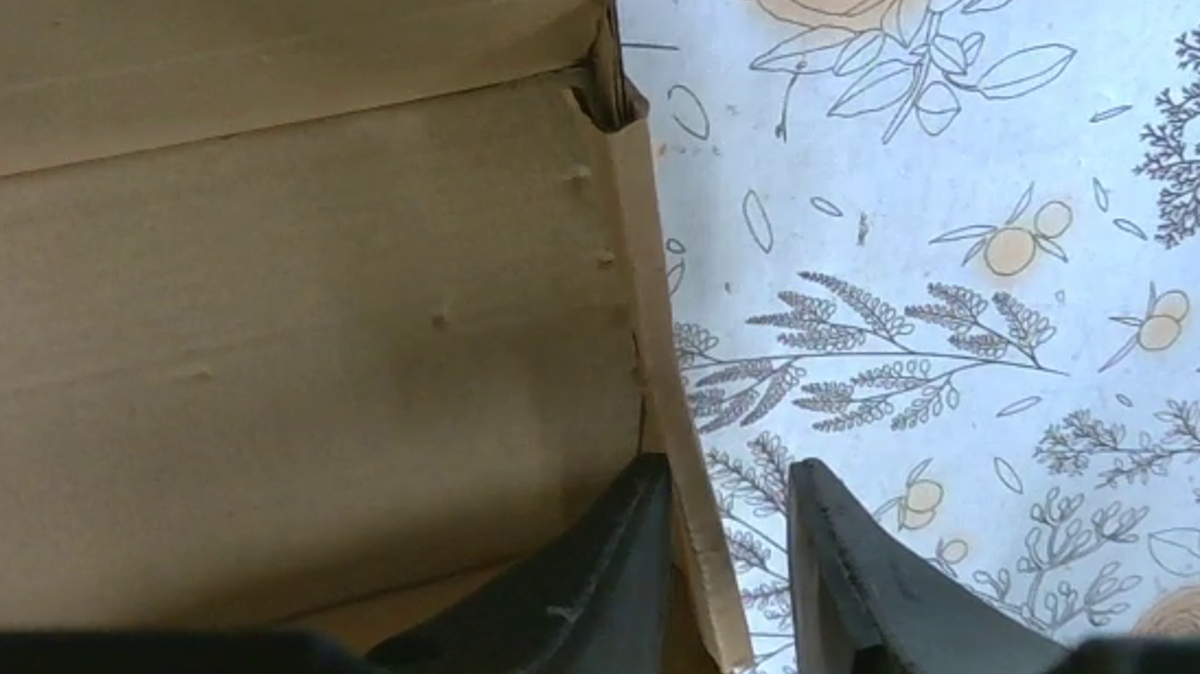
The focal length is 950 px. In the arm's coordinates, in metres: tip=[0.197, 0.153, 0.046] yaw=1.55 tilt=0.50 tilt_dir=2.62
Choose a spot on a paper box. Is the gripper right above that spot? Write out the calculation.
Paper box: at (237, 324)
Going straight down, the gripper lands at: (698, 414)
Gap right in the picture ≈ -0.074 m
Gap up in the picture ≈ 0.021 m
Picture right, in the arm's axes = (cos(yaw), sin(yaw)) = (cos(1.55), sin(1.55)) = (0.021, 1.000)
Picture up, in the arm's axes = (-sin(yaw), cos(yaw)) = (-1.000, 0.021)
Move = gap right × picture right + gap up × picture up = -0.074 × (0.021, 1.000) + 0.021 × (-1.000, 0.021) = (-0.023, -0.074) m
Goal = tip + move = (0.197, 0.153) + (-0.023, -0.074) = (0.174, 0.079) m
Distance to move = √((-0.023)² + (-0.074)²) = 0.077 m
Lined up (within 0.02 m)? 0.077 ≥ 0.02, so no
